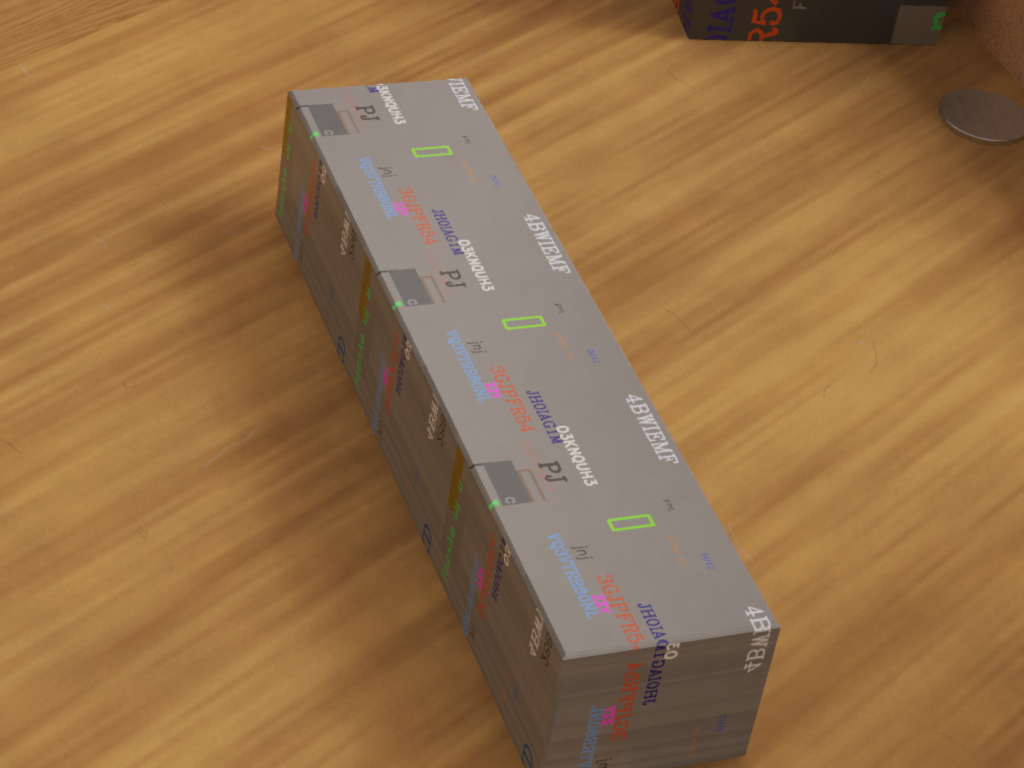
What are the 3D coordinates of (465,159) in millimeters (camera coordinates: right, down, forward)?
(-11, -53, 642)

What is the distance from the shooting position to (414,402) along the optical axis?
587 millimetres

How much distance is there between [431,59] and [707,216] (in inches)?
3.72

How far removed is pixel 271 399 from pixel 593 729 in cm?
13.1

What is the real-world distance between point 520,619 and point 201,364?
128 mm

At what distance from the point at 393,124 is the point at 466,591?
0.441 feet

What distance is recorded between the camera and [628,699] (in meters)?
0.53

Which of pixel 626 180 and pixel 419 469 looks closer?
pixel 419 469

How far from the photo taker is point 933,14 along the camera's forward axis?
78.0cm

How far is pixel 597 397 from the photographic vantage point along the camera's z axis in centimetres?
58.0

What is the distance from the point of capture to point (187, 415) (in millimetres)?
615

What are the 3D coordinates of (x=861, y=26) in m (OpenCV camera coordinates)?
(0.100, -0.102, 0.779)

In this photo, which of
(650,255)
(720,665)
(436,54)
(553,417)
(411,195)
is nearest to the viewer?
(720,665)

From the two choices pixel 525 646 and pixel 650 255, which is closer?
pixel 525 646

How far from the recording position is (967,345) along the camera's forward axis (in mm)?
677

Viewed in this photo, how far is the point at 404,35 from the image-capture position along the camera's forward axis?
0.75 meters

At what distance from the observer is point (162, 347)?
63.3 centimetres
